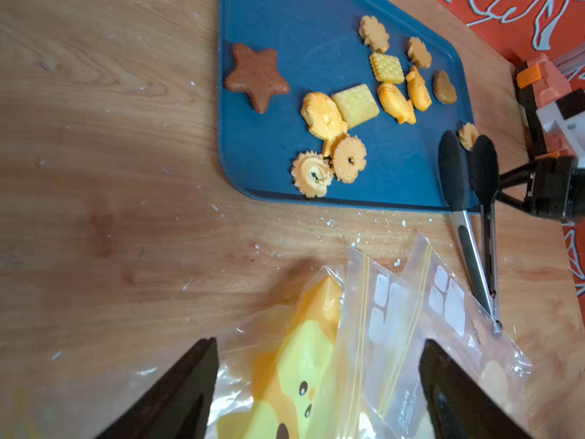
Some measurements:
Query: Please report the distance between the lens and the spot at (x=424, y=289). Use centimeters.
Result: 26.6 centimeters from the camera.
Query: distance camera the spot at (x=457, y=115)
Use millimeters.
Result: The depth is 357 millimeters.
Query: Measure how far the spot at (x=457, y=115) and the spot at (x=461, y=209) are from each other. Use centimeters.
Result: roughly 17.2 centimeters
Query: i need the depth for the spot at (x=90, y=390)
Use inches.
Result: That's 5.8 inches.
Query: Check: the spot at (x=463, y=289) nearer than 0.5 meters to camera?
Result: yep
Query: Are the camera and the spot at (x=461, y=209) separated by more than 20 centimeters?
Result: yep
